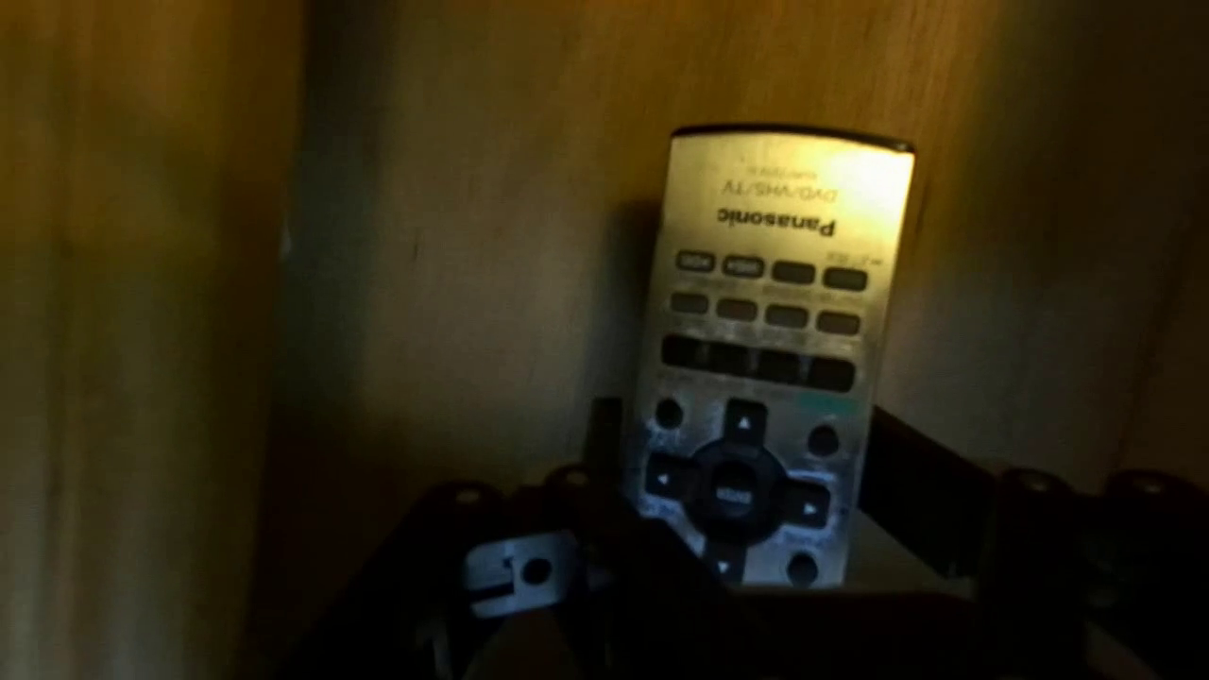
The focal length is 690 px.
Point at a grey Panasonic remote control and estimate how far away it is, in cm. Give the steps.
Location: (782, 195)
Endpoints: (644, 336), (876, 371)
Span in the image = sqrt((876 - 644)^2 + (371 - 336)^2) = 235 px
Physical span ≈ 4.4 cm
Distance from the camera = focal length * physical span / span in the image = 690 * 4.4 / 235 = 12.9 cm
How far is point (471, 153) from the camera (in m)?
0.205
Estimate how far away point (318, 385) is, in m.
0.228
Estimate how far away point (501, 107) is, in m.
0.201
